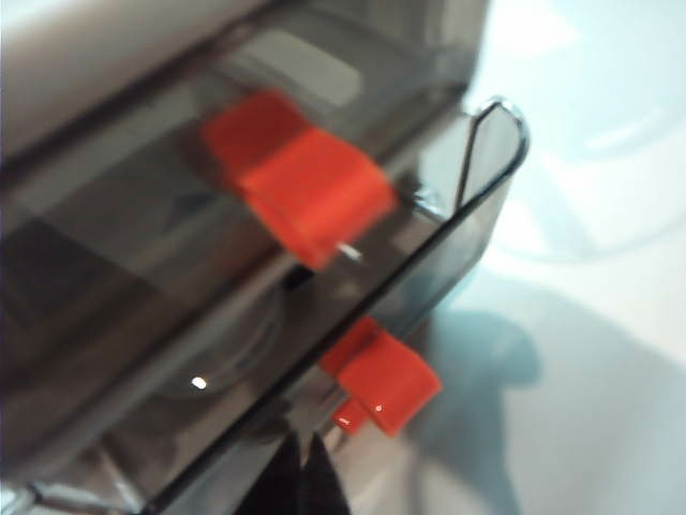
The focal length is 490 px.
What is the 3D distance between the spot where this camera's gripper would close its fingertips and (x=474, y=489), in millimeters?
91

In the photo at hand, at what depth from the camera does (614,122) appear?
25.0 cm

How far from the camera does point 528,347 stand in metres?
0.187

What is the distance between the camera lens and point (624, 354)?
183mm

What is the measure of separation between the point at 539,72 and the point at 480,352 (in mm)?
175

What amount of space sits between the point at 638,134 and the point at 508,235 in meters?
0.095

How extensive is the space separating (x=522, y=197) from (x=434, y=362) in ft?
0.303

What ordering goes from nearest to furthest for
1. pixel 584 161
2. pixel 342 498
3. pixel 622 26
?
pixel 342 498, pixel 584 161, pixel 622 26

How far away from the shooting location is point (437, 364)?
18.4 centimetres

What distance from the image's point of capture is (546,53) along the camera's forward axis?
28.3 centimetres

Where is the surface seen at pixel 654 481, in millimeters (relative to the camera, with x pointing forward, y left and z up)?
(159, -99, -73)

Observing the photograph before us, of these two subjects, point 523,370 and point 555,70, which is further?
point 555,70

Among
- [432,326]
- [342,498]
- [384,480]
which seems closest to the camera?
[342,498]

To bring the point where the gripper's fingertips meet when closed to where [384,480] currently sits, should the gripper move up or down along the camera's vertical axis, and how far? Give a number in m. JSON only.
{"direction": "down", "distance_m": 0.036}

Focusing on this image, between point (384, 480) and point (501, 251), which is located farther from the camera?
point (501, 251)

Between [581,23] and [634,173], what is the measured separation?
0.123 meters

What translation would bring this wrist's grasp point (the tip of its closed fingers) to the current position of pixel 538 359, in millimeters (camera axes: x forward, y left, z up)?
(89, -79, 0)

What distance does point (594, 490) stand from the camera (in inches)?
6.24

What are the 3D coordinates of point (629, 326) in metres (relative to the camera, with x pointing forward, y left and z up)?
(0.189, -0.107, -0.026)

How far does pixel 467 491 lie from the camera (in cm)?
16.0

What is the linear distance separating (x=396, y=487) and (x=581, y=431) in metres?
0.067

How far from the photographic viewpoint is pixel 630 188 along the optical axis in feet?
0.741

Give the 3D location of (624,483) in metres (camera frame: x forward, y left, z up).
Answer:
(0.159, -0.089, -0.073)

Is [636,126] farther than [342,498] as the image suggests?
Yes

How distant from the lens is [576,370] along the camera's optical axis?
0.181 metres

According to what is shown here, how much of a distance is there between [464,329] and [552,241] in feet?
0.194
